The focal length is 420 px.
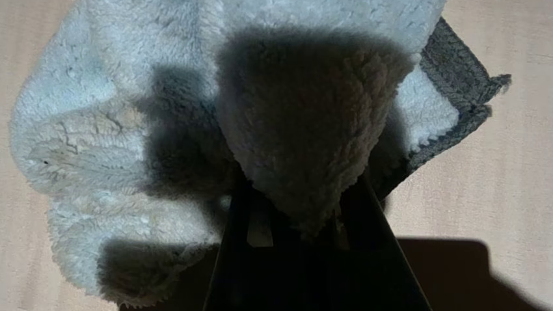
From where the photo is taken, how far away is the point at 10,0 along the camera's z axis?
0.122 m

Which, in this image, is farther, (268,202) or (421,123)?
(421,123)

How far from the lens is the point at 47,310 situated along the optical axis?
0.126 meters

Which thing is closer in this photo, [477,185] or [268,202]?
[268,202]

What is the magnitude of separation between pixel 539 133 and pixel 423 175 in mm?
36

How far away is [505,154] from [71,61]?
0.126 m

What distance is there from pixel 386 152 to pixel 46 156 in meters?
0.094

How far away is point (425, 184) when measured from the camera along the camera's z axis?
12.6 cm

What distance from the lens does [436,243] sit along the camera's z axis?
128 mm

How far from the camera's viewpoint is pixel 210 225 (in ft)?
0.393

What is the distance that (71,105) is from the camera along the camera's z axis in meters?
0.111

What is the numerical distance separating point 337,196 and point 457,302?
6.2 cm

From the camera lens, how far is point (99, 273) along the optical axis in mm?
116

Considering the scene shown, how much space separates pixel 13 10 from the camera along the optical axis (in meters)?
0.122

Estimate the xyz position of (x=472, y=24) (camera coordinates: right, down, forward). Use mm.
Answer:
(57, -39, 125)

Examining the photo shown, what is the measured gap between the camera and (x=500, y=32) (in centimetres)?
12.5

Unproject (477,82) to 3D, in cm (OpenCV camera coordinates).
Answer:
(5.7, -2.1, 12.2)

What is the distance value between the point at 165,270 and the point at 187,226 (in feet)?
0.050

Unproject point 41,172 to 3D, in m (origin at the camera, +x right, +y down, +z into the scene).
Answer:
(-0.063, 0.004, 0.111)

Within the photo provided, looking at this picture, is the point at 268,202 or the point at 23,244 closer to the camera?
the point at 268,202

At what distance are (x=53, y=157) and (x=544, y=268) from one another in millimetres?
143
